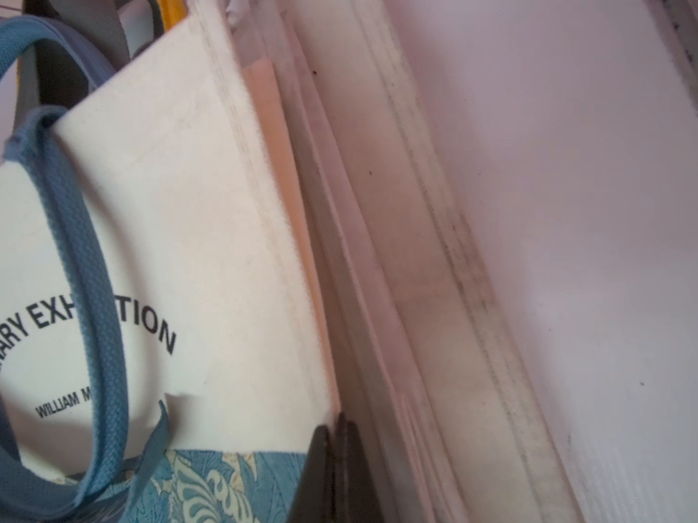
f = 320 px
1. Could you check which is nearer to the camera, point x=91, y=133 or point x=524, y=171?
Point x=91, y=133 is nearer.
2. What depth would a depth sensor at the camera report for point x=683, y=446?
I'd estimate 135 millimetres.
3. Which is the far one, point x=570, y=255 or point x=1, y=410?
Point x=1, y=410 is deeper.
4. Estimate how far from the lens point x=454, y=124 is.
Maybe 168 millimetres.
5. Could you estimate how far point x=659, y=361 is from the camera?
Roughly 138 millimetres from the viewpoint.
6. In the actual world, point x=570, y=255 is how far from point x=524, y=171?
Estimated: 43 millimetres.
7. How far apart, point to point, are point x=454, y=124 and point x=91, y=133?
Looks like 163 millimetres.
